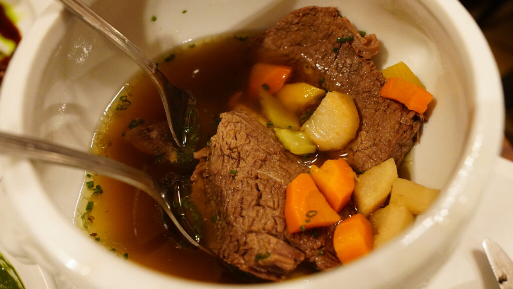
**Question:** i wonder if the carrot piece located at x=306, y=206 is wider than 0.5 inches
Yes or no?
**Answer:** Yes.

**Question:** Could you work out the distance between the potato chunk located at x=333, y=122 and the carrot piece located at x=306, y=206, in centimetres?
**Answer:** Approximately 5.6 centimetres.

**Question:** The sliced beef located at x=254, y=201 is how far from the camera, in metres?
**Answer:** Approximately 0.235 metres.

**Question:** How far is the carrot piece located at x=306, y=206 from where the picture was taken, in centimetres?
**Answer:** Approximately 22.5 centimetres.

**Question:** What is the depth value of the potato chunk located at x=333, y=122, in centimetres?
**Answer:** Approximately 26.4 centimetres.

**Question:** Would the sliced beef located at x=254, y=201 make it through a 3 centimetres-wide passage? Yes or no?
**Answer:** No.

